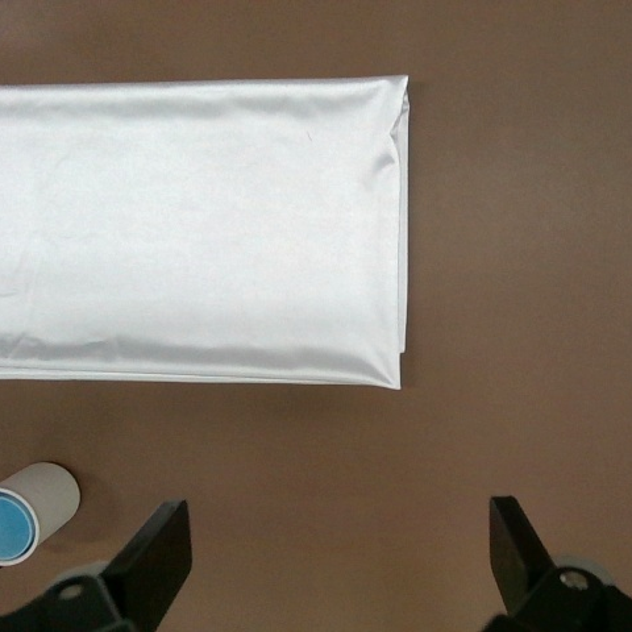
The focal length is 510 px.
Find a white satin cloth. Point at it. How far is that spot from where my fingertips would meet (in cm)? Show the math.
Where the fingertips would meet: pixel (340, 503), depth ~ 16.4 cm
White satin cloth: pixel (150, 231), depth ~ 60.4 cm
Ahead = object depth - fingertip depth = 60.4 - 16.4 = 44.0 cm
Right of the fingertips ~ -25.5 cm
Down from the fingertips ~ -16.3 cm
Distance = sqrt(ahead**2 + right**2 + down**2) = sqrt(44.0**2 + (-25.5)**2 + (-16.3)**2) = 53.4 cm
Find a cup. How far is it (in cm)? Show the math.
Position in the image: (7, 519)
Opposite edges: (4, 479), (37, 546)
Apparent size = sqrt((37 - 4)**2 + (546 - 479)**2) = 75 px
Physical size ~ 8.7 cm
Depth = focal length * physical size / apparent size = 510 * 8.7 / 75 = 59.2 cm
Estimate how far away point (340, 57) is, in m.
0.571
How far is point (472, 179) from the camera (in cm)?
57.7
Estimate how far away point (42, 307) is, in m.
0.621
